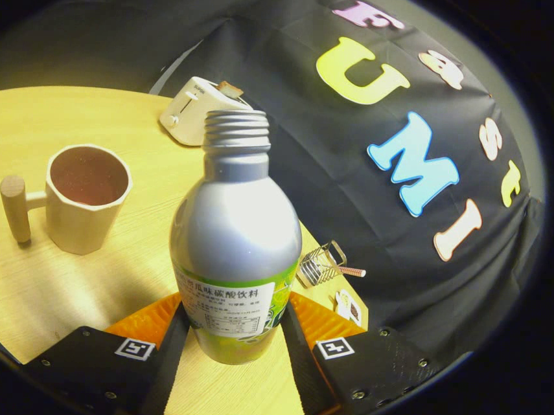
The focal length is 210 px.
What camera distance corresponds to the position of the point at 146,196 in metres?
0.290

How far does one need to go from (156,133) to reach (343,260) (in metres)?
0.574

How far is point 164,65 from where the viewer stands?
67.4 cm

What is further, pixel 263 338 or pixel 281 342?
pixel 281 342

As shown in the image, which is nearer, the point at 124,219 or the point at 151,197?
the point at 124,219

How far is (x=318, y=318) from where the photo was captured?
0.105 meters

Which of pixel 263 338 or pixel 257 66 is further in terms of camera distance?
pixel 257 66

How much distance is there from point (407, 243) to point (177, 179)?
2.522 feet

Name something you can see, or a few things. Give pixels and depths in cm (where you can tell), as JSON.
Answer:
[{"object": "beige faceted cup", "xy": [87, 198], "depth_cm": 18.3}, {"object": "silver uncapped bottle", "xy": [235, 240], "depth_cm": 7.6}, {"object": "toaster", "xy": [194, 114], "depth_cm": 42.5}, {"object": "bench", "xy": [29, 279]}]

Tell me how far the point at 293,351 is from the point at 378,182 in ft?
2.267

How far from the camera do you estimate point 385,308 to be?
0.728 metres

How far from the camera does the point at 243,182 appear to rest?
8.4 cm

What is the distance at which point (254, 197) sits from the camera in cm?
8.4

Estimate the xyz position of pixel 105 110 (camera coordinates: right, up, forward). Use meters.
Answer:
(-0.427, 0.302, 0.361)

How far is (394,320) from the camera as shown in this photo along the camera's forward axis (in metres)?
0.715

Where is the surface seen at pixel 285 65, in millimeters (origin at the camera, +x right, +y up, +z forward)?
(66, 620, 643)

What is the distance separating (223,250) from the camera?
7.5 centimetres

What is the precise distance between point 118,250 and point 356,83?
2.769ft
